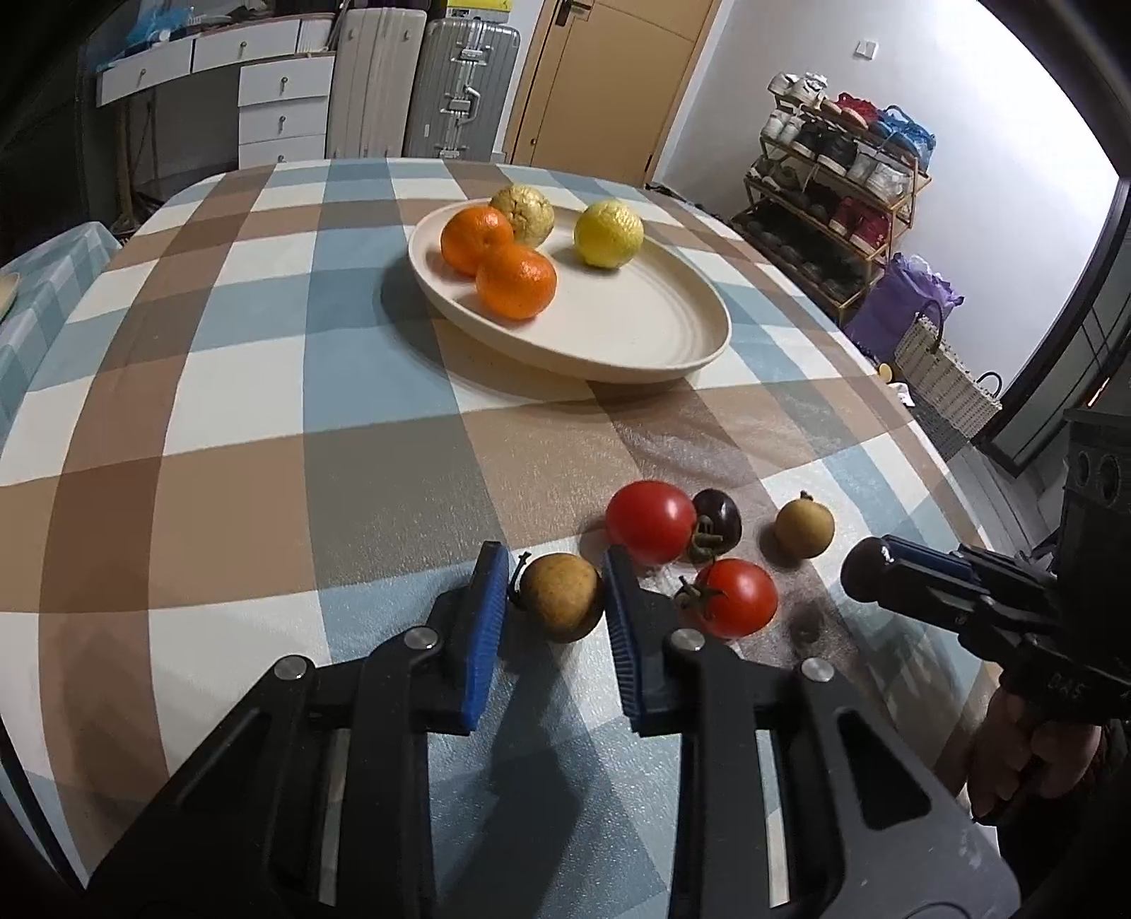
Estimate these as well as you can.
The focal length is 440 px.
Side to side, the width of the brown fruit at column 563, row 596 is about 0.9 in.
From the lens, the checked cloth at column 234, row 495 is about 4.9 in away.
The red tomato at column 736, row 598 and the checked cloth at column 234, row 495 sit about 6.9 in from each other.
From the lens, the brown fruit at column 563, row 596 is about 4.4 in away.
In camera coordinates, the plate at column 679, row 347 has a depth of 9.9 in.
